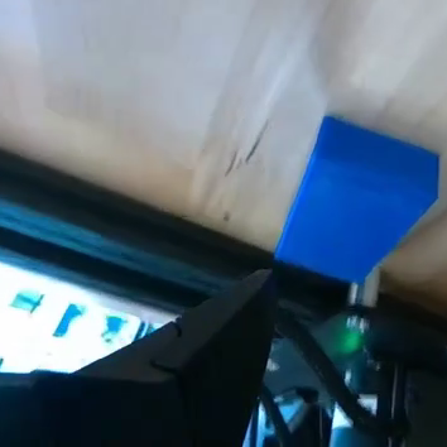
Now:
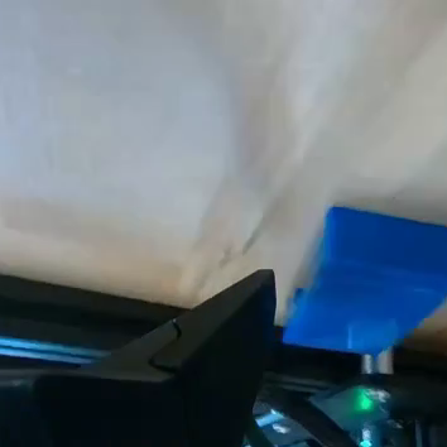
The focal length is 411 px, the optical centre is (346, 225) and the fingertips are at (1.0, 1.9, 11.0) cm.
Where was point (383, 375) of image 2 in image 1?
[368, 309]
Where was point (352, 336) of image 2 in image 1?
[339, 260]
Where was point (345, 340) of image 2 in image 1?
[332, 264]
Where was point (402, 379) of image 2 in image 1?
[385, 316]
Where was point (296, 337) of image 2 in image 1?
[287, 255]
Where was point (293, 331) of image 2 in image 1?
[283, 244]
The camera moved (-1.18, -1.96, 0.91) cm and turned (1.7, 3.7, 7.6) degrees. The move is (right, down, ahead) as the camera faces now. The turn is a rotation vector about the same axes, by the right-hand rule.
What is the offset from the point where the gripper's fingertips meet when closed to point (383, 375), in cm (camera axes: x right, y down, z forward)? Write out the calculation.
Same point in image 1: (368, 309)
Lens distortion: small
Without the rotation = (368, 309) rotated by (-1.7, -3.7, -7.6) degrees = (353, 320)
Disparity in y = 320 - 375 = -55 px
Pixels from centre = 320 - 225 = 95 px
Depth = (focal length * move down - pixels from centre * move ahead) / disparity = (411 * (-1.96) - 95 * 0.91) / (-55) = (-805.56 - 86.45) / (-55) = -892.01 / (-55) = 16.2 cm
Right of the camera = (x - centre x) * depth / focal length = (383 - 346) * 16.2 / 411 = 1.5 cm
Down from the camera = (y - centre y) * depth / focal length = (375 - 225) * 16.2 / 411 = 5.9 cm
Offset = (right, down, depth) - fingertips = (1.5, 5.9, 16.2) - (1.0, 1.9, 11.0) = (0.5, 4.0, 5.2) cm
Between the fingers? no
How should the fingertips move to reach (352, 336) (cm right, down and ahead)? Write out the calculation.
Same point in image 1: (339, 260)
Lens distortion: small
Without the rotation = (339, 260) rotated by (-1.7, -3.7, -7.6) degrees = (318, 275)
Disparity in y = 275 - 336 = -61 px
Pixels from centre = 275 - 225 = 50 px
Depth = (focal length * move down - pixels from centre * move ahead) / disparity = (411 * (-1.96) - 50 * 0.91) / (-61) = (-805.56 - 45.5) / (-61) = -851.06 / (-61) = 14.0 cm
Right of the camera = (x - centre x) * depth / focal length = (352 - 346) * 14.0 / 411 = 0.2 cm
Down from the camera = (y - centre y) * depth / focal length = (336 - 225) * 14.0 / 411 = 3.8 cm
Offset = (right, down, depth) - fingertips = (0.2, 3.8, 14.0) - (1.0, 1.9, 11.0) = (-0.8, 1.9, 3.0) cm
Between the fingers? no
